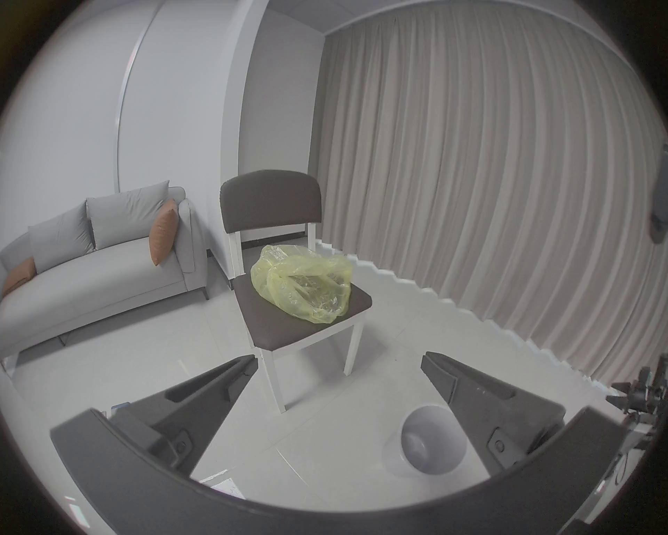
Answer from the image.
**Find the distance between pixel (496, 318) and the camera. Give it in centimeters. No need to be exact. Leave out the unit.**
111

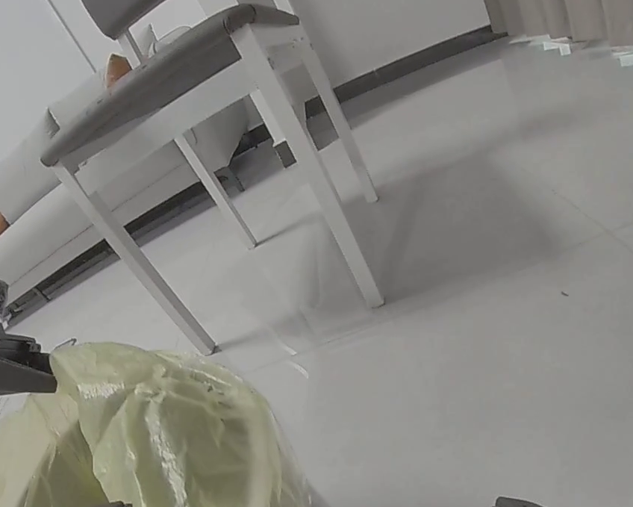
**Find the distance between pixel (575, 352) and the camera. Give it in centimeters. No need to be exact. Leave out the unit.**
37

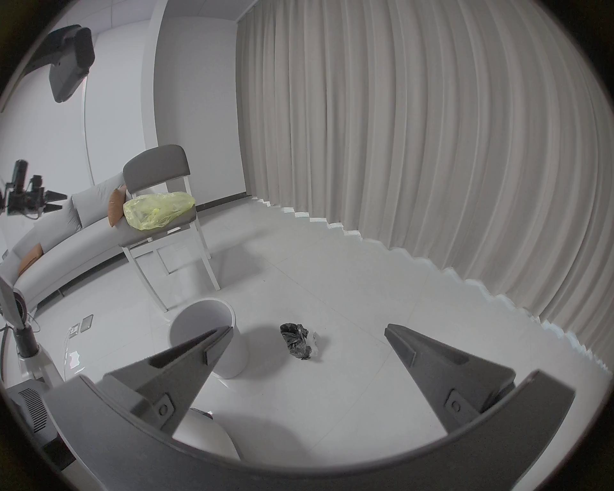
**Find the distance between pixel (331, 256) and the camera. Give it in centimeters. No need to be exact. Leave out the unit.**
110

